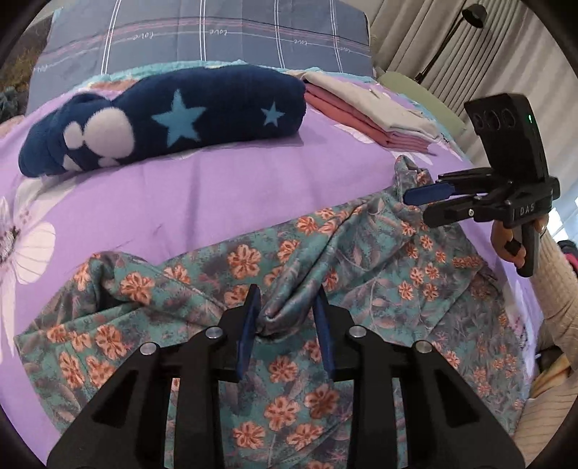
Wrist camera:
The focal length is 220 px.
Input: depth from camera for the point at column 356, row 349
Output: around 2.8 in
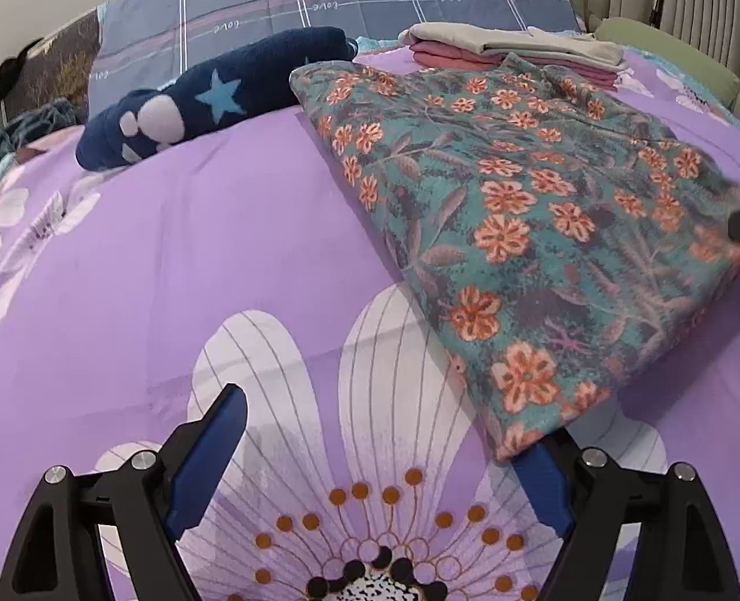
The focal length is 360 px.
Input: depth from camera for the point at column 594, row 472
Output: around 2.5 in
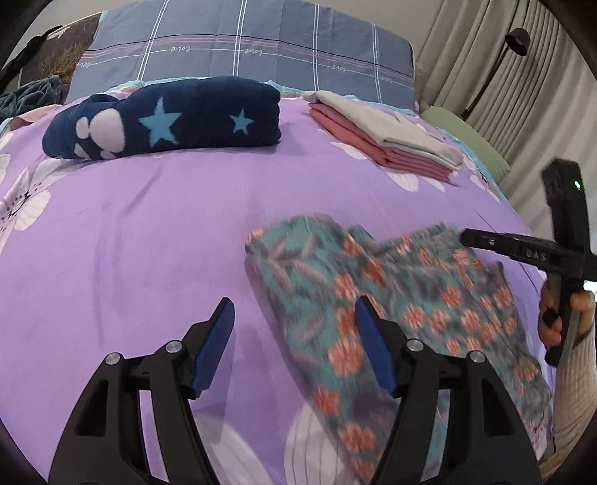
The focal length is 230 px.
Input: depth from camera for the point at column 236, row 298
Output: around 5.4 in
